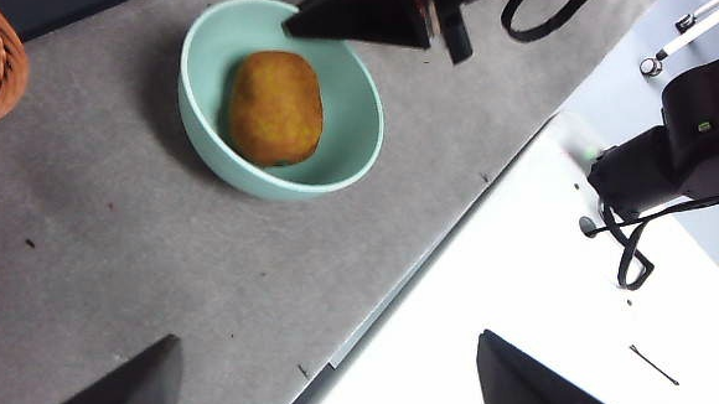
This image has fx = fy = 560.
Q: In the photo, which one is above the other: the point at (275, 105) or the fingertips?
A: the point at (275, 105)
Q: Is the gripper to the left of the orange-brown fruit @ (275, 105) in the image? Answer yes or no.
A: no
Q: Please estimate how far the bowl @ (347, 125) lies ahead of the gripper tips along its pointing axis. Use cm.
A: 24.4
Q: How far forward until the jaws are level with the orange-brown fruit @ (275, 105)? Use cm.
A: 21.3
